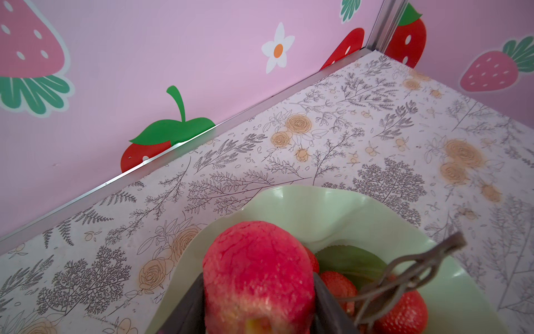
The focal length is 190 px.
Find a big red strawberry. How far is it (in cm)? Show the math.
Position in the image: (405, 49)
Endpoints: (396, 29), (425, 42)
Apparent size = sqrt((425 - 396)^2 + (42 - 29)^2) = 32 px
Physical size: about 5.7 cm
Depth = focal length * physical size / apparent size = 190 * 5.7 / 32 = 33.8 cm
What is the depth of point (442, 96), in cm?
30.5
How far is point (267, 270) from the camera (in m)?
0.07
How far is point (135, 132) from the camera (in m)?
0.23
